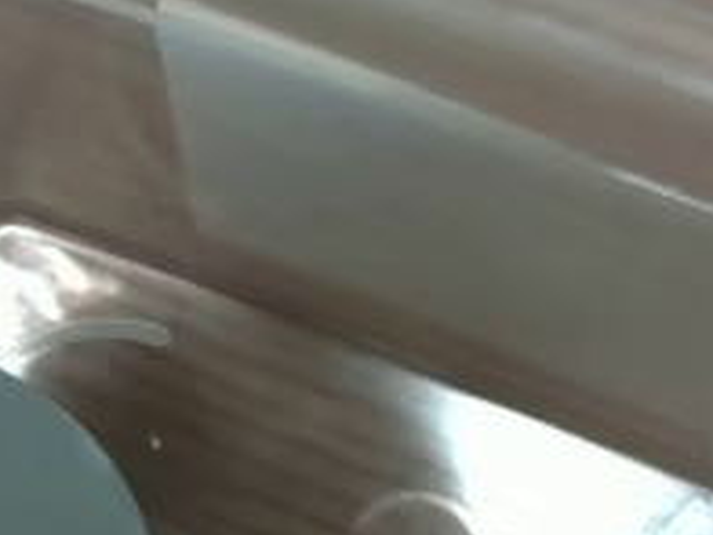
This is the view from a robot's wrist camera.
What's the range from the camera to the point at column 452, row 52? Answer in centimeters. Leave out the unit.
18.4
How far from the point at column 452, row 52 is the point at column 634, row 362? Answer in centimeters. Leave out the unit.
5.3
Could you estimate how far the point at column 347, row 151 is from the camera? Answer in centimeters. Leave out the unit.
18.1
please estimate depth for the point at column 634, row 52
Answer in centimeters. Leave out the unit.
18.7
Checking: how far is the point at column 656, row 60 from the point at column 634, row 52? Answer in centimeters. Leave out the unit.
0.3
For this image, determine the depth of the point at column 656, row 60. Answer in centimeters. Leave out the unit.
18.7
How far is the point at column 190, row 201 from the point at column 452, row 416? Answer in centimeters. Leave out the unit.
5.1
